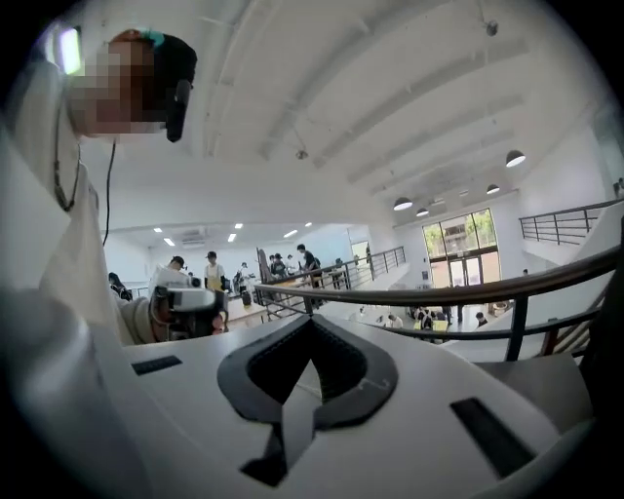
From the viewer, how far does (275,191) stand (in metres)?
2.979

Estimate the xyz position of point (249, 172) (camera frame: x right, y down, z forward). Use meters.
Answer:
(-1.265, -1.438, 2.658)

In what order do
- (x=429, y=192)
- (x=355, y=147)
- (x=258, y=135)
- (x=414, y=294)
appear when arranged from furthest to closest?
(x=429, y=192)
(x=355, y=147)
(x=258, y=135)
(x=414, y=294)

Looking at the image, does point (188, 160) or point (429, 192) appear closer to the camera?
point (188, 160)

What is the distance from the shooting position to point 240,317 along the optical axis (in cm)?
153.7

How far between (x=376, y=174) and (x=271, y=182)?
311.6cm

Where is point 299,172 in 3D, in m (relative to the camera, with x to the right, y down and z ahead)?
(-0.308, -1.803, 3.433)

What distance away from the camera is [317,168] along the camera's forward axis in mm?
3741

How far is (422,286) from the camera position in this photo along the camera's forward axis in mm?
5498

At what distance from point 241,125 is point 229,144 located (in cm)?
47.8

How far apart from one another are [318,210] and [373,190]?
2515 mm

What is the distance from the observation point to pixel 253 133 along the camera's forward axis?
2.167 metres

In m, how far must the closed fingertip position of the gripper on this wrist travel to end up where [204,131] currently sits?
2.844

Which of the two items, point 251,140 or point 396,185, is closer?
point 251,140

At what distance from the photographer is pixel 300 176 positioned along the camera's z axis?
3.442 metres

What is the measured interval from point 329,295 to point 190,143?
3017 mm

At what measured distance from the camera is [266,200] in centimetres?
282.9

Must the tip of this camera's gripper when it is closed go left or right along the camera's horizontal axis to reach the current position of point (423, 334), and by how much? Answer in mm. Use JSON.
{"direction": "right", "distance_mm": 547}

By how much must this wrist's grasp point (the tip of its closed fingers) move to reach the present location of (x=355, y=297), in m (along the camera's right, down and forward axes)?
(0.266, 0.266, 0.730)

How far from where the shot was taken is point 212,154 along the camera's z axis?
2.106 m

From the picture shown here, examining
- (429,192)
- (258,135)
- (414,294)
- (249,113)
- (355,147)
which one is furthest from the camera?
(429,192)

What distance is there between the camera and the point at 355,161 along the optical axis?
3545 mm

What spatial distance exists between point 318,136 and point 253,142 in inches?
51.74

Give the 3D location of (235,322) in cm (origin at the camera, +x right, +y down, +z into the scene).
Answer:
(-89.2, 90.3, 148.7)

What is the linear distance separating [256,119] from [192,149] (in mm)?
1220

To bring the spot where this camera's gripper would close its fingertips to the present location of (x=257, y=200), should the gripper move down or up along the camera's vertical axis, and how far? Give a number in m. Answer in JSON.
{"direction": "up", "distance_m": 0.917}

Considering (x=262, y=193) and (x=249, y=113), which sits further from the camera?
(x=262, y=193)
